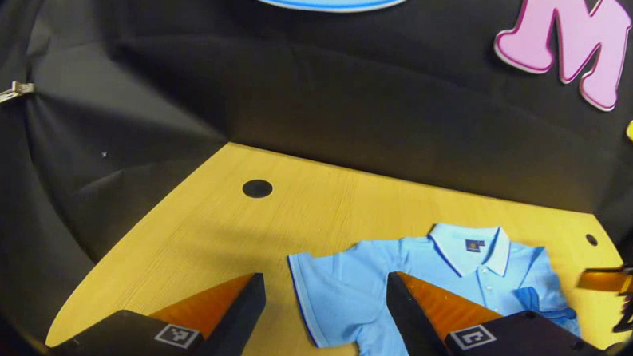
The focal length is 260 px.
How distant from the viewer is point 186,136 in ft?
1.587

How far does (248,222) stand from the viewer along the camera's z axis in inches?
15.43

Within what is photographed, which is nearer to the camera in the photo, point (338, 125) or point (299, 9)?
point (299, 9)

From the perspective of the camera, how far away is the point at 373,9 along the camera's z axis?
252mm

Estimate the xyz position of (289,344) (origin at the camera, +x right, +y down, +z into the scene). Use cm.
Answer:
(-3.3, 20.4, 22.2)

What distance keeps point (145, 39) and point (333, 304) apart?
1.809ft

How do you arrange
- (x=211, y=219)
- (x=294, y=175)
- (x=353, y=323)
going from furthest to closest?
(x=294, y=175) → (x=211, y=219) → (x=353, y=323)

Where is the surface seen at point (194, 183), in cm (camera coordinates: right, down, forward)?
(-23.1, 1.4, 45.0)

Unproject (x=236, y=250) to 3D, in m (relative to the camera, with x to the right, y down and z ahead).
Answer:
(-0.114, 0.117, 0.342)

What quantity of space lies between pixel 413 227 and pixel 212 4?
519 mm

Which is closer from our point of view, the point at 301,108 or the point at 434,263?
the point at 434,263

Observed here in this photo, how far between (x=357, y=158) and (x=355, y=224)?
14.5 cm

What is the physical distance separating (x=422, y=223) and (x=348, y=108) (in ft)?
0.853

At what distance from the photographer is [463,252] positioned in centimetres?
36.1

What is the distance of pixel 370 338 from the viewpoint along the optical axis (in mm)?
231

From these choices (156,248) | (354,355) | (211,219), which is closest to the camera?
(354,355)

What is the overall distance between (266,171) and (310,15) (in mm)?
336

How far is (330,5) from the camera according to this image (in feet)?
0.824

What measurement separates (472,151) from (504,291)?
0.934ft

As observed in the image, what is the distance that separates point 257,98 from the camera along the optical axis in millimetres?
406

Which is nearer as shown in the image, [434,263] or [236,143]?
[434,263]

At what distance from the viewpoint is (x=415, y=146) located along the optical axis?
420mm

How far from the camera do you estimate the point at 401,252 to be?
1.183ft
